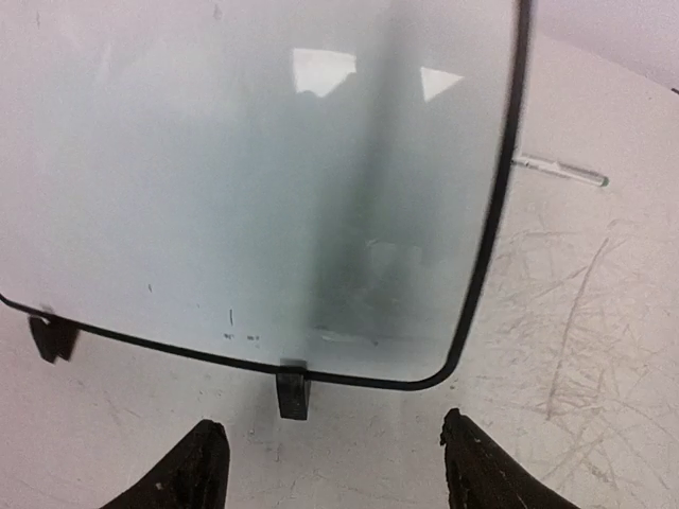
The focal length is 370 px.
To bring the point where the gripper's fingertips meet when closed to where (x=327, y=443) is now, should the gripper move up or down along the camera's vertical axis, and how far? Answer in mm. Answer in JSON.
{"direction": "down", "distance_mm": 45}

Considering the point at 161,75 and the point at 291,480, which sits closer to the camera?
the point at 161,75

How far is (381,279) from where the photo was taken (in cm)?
13.4

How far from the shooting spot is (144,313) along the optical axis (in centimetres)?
15.4

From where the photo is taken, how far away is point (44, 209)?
0.440 ft

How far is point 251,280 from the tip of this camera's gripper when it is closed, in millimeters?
70

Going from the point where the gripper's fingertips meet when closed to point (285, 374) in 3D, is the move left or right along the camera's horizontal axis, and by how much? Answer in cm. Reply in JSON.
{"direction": "left", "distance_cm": 2.3}

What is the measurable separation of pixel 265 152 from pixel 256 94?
19 mm

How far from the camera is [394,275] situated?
0.13m

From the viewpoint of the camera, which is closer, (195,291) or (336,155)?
(336,155)

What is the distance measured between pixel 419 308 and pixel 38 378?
0.793 feet

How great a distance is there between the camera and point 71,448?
6.31 inches

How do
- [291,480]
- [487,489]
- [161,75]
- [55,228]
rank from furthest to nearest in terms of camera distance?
1. [291,480]
2. [55,228]
3. [161,75]
4. [487,489]

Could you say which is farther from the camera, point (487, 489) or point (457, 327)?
point (457, 327)

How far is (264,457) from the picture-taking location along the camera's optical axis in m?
0.17

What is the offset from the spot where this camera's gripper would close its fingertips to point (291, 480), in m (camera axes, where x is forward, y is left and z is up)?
(0.066, 0.023, -0.063)

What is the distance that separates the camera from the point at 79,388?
18.0 cm

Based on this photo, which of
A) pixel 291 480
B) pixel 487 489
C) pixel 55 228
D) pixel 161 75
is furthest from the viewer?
pixel 291 480

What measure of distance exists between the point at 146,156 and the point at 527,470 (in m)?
0.24

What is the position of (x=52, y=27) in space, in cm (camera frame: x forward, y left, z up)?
(9.7, 11.2, 9.1)

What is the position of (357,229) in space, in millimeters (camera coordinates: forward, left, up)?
(126, -9, 9)

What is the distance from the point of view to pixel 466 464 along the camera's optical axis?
0.08 m

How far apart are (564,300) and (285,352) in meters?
0.18

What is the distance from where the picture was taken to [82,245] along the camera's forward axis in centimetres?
14.1

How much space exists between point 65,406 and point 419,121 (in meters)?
0.25

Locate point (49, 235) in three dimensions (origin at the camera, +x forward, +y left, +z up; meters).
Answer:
(0.140, 0.136, 0.009)

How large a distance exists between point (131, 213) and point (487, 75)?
0.457 feet
